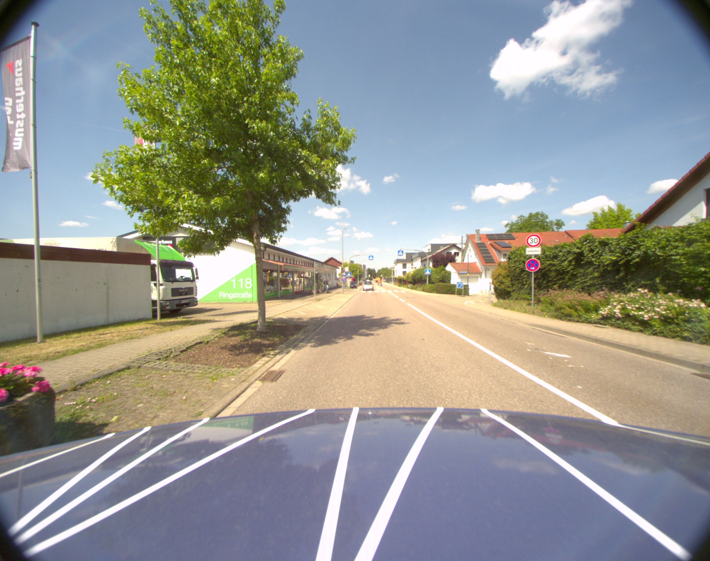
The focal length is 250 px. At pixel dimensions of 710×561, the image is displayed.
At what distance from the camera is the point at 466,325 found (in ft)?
31.1

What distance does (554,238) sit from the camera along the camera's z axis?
1311 inches

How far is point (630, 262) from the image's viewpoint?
8.16 metres

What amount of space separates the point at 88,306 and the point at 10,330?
1.65 m

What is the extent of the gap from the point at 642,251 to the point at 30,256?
16869mm

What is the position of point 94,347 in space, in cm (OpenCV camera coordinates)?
(-605, 148, 576)

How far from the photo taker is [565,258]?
429 inches

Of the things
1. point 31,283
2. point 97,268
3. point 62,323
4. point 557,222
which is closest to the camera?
point 31,283

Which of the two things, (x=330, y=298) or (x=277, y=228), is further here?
(x=330, y=298)

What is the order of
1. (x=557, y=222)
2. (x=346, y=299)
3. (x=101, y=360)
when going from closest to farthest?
(x=101, y=360) → (x=346, y=299) → (x=557, y=222)

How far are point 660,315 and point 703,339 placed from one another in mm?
1010

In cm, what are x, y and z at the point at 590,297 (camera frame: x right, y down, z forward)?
(942, 57, 1001)

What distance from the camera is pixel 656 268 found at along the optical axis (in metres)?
7.54

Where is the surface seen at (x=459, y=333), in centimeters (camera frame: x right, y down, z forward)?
(329, 161, 798)

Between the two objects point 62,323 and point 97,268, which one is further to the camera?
point 97,268

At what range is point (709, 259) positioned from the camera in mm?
5987

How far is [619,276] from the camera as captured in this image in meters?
8.90

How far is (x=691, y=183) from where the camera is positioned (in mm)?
10895

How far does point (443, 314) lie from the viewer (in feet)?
40.8

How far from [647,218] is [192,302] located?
75.5 ft

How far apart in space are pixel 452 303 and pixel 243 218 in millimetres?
15873

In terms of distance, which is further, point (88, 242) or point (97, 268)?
point (88, 242)

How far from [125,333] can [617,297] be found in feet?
51.8
